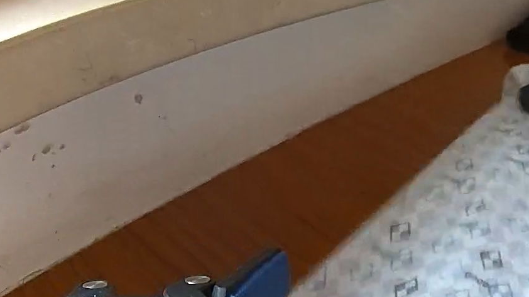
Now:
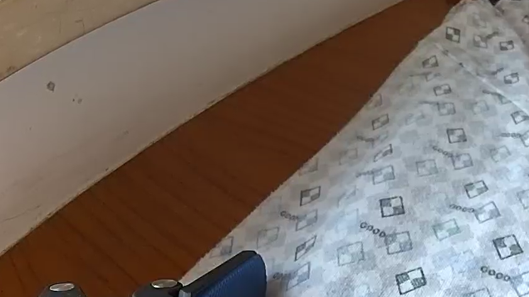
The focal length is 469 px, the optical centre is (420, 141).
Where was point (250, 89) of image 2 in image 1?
[327, 127]
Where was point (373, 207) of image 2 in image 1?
[472, 257]
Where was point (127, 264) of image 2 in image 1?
hidden
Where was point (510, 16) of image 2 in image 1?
out of view
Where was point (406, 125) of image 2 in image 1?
[493, 182]
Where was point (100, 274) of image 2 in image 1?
hidden
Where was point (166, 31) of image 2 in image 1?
[258, 60]
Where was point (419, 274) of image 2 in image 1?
out of view
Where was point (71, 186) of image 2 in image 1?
[143, 202]
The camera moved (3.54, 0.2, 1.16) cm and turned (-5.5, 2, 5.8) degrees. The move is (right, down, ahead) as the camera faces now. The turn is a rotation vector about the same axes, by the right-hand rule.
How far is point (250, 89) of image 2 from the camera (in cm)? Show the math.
Match in image 1: (327, 127)
Lens distortion: too large to triangulate
Depth by eye ≈ 28.1 cm
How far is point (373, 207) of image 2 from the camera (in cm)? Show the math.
Match in image 1: (472, 257)
Lens distortion: small
Corrected for the turn = (472, 257) rotated by (5.5, -2, -5.8) degrees = (464, 205)
Parallax in x = 464 - 373 = 91 px
Pixels from centre = 464 - 420 = 44 px
Depth = (focal length × move right - pixels from centre × move ahead) / parallax = (469 × 3.54 - 44 × 1.16) / 91 = (1660.26 - 51.04) / 91 = 1609.22 / 91 = 17.7 cm
